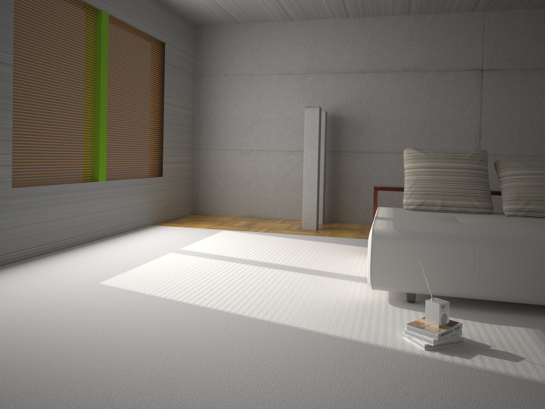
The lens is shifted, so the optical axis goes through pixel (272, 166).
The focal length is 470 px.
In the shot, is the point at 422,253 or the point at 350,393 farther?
the point at 422,253

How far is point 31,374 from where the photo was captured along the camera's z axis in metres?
2.11

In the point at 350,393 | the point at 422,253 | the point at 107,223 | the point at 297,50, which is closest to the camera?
the point at 350,393

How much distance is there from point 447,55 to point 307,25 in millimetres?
2157

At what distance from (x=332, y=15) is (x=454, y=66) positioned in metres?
1.93

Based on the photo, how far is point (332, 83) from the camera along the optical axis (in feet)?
23.9

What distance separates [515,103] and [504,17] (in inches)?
48.3

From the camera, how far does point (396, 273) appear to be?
3219 mm

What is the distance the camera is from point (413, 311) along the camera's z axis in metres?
3.10

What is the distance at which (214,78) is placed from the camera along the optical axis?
7.77 meters

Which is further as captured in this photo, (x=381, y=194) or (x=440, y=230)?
(x=381, y=194)

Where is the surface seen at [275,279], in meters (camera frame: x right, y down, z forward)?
(0.03, 0.92, 3.83)

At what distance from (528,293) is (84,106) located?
14.9 ft

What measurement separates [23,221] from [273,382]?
10.4ft

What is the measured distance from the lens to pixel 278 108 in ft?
24.6

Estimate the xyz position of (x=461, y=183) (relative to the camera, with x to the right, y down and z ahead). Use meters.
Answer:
(1.75, 0.16, 4.35)

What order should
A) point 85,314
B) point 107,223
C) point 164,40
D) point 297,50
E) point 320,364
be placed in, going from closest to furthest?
point 320,364, point 85,314, point 107,223, point 164,40, point 297,50

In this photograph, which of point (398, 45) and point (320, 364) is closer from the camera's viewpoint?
point (320, 364)

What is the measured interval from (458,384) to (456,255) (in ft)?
3.79

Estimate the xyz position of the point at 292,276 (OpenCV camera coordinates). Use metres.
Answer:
(0.17, 0.92, 3.93)

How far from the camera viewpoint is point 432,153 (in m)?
4.61

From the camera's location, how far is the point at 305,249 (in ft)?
16.7

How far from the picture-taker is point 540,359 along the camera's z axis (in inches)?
94.1
